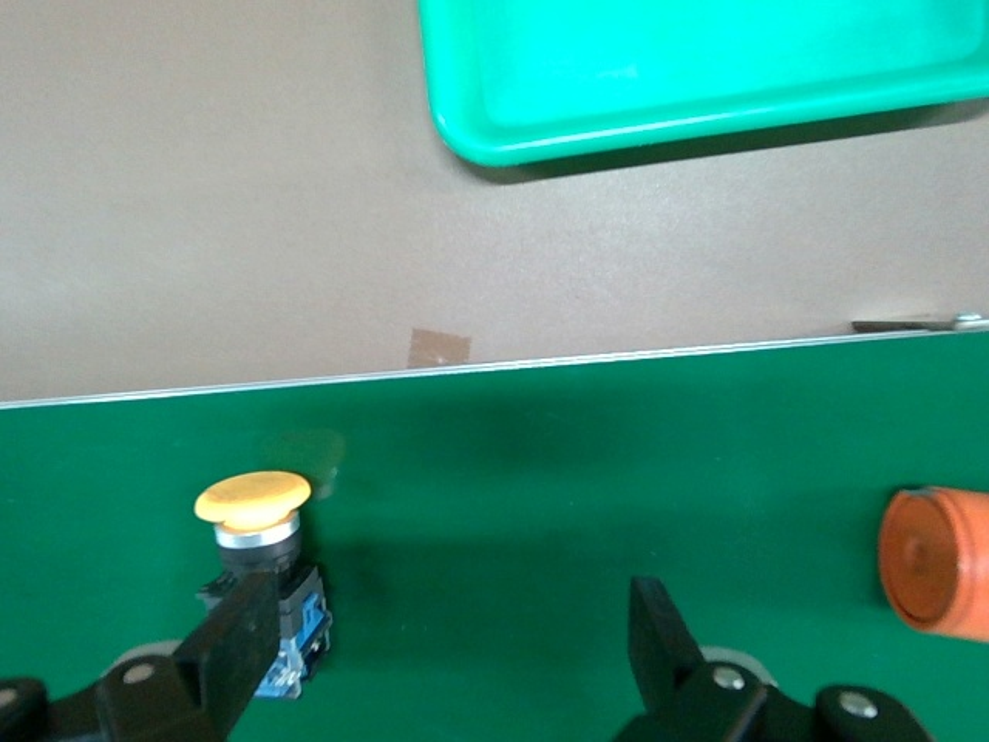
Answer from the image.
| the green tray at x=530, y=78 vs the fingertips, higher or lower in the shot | Higher |
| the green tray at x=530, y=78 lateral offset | Right 27 mm |
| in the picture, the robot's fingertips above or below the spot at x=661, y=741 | Above |
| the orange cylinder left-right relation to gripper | Right |
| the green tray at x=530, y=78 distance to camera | 271 mm |
